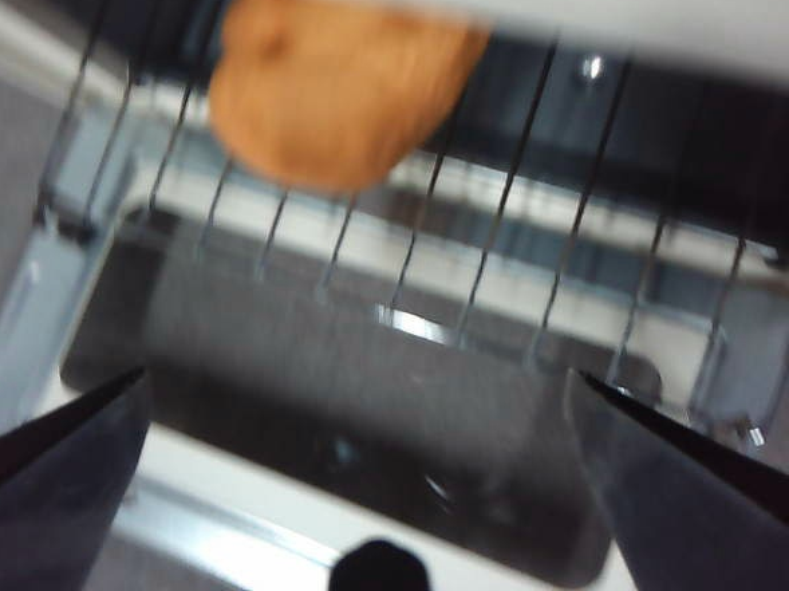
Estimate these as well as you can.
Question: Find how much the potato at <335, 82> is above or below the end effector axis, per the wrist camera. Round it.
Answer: Up 0.06 metres.

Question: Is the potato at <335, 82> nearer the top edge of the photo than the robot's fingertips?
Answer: Yes.

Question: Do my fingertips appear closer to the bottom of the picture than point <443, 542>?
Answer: No.

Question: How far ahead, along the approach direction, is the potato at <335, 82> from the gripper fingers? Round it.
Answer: 0.03 metres.

